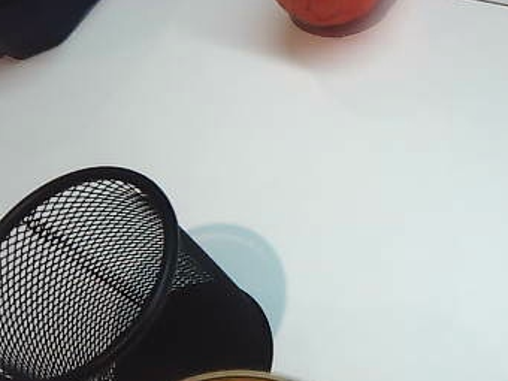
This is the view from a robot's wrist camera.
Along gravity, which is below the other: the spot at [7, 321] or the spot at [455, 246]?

spot at [455, 246]

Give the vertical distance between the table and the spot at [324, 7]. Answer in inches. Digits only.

1.2

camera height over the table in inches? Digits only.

10.6

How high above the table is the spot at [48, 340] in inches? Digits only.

2.5

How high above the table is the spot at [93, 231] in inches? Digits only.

2.9

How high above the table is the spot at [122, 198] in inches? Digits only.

3.4

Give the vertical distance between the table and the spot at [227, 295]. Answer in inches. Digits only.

0.7

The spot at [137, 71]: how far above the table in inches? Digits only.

0.0

